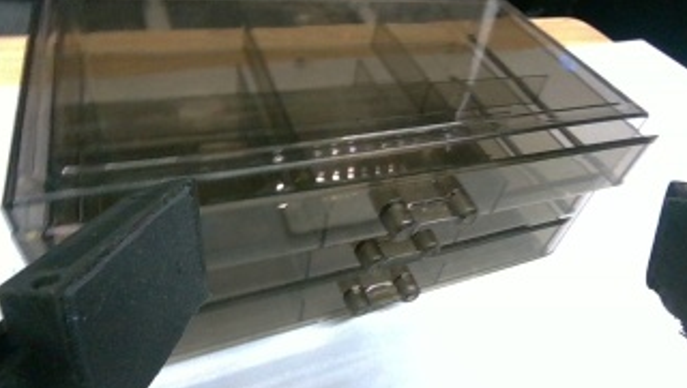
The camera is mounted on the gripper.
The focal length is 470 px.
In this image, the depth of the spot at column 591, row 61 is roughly 457 mm.
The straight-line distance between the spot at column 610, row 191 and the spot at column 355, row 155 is 250 mm.
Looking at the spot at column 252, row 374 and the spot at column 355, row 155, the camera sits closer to the spot at column 355, row 155.
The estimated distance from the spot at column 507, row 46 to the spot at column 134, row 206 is 238 mm.
